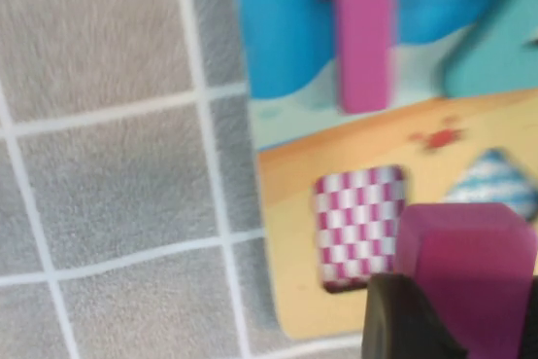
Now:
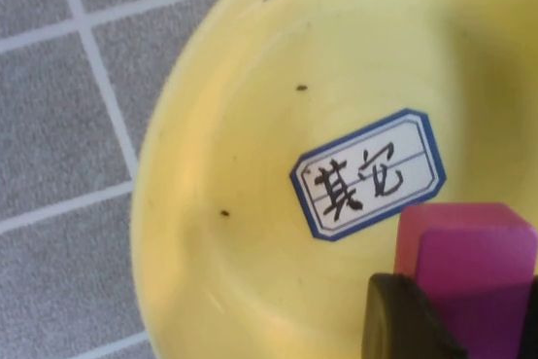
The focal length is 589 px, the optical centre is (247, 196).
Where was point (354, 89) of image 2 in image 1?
out of view
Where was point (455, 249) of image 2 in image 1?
moved
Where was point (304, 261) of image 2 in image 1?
out of view
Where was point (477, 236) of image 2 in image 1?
moved
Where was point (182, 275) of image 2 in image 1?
out of view
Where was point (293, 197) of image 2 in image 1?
out of view
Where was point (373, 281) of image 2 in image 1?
on the gripper
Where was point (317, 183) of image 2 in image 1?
out of view
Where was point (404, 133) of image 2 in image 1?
out of view
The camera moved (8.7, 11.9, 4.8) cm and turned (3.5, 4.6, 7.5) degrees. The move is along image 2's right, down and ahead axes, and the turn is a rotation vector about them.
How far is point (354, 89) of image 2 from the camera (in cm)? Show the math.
In image 1: out of view, so can't triangulate
Depth ≈ 14.4 cm
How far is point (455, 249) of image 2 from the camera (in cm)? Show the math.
In image 1: it moved, so can't triangulate
Depth ≈ 10.8 cm
